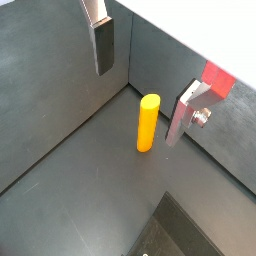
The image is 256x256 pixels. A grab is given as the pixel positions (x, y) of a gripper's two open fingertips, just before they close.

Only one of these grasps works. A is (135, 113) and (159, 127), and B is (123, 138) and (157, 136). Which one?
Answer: A

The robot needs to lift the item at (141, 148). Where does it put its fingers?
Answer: [[126, 120], [168, 114]]

